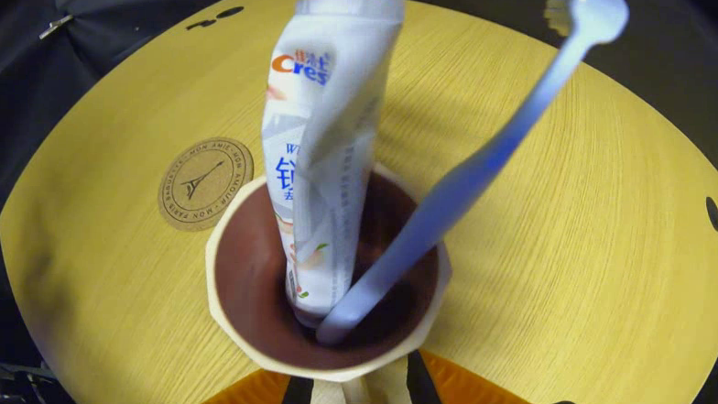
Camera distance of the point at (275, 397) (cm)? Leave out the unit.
8.8
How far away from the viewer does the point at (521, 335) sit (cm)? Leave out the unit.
14.9
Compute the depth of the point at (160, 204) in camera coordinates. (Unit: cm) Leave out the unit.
21.0
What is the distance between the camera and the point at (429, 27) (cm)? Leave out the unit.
30.1
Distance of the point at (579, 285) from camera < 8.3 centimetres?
no
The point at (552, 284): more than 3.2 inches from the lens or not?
yes
